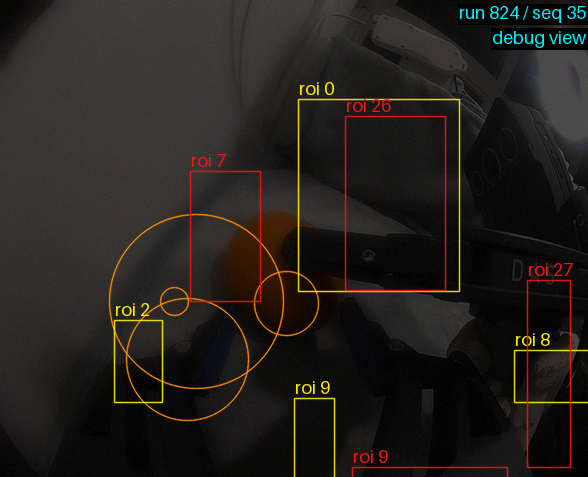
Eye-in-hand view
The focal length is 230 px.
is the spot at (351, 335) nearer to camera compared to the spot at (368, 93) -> yep
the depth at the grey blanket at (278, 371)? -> 11.2 cm
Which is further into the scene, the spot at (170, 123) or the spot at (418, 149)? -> the spot at (418, 149)
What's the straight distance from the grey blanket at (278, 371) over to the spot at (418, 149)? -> 29.3 cm
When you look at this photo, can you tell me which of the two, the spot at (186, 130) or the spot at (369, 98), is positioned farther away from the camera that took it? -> the spot at (369, 98)
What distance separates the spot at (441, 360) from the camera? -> 6.2 cm
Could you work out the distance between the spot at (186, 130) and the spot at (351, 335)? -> 14.3 cm
